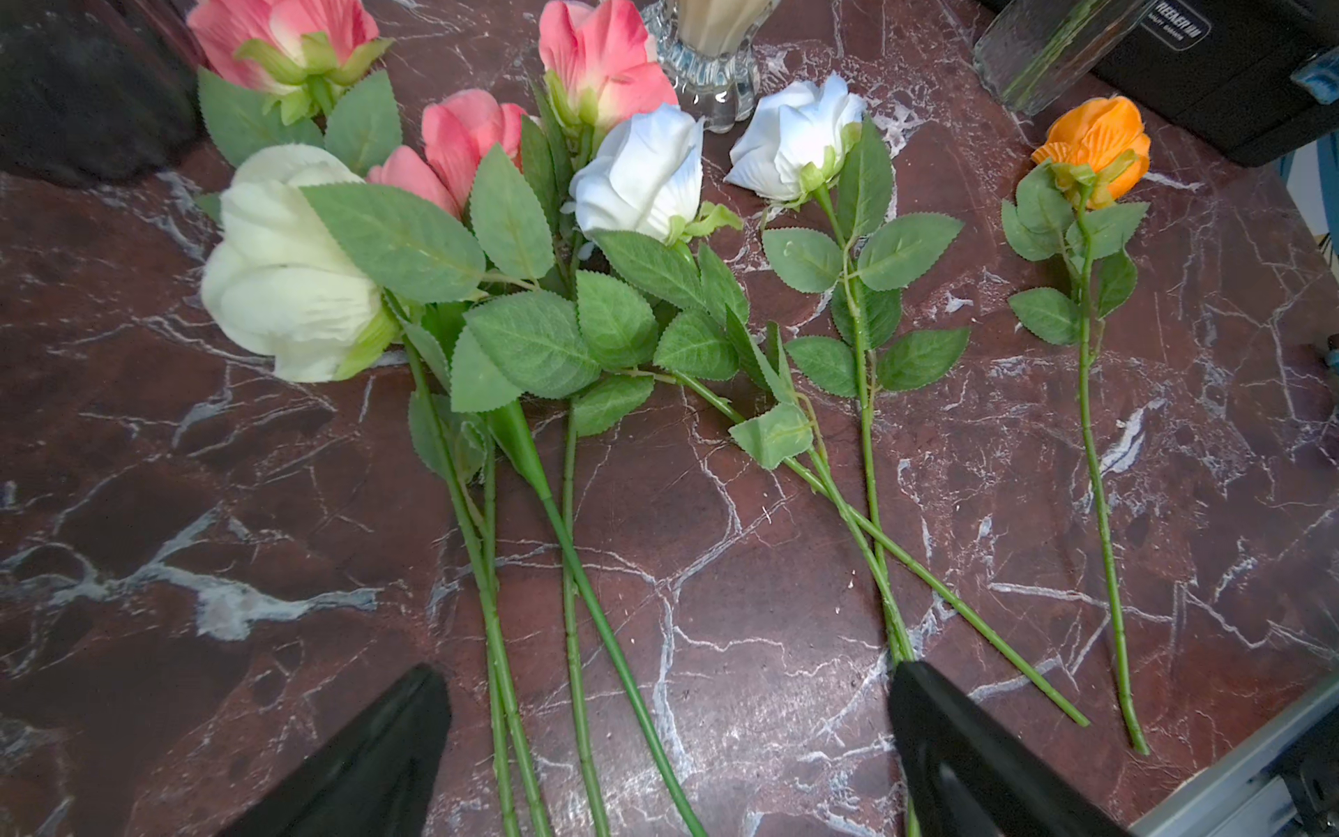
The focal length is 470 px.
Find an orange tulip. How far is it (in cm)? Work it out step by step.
Location: (1095, 137)
Edge pixels: (1063, 115), (1139, 179)
Span in pixels = sqrt((1139 - 1063)**2 + (179 - 115)**2) = 99 px
True span ~ 7.1 cm
Distance from the camera = focal length * true span / span in pixels = 470 * 7.1 / 99 = 33.7 cm
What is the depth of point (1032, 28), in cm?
35.1
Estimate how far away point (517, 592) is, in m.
0.221
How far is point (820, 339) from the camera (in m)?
0.292
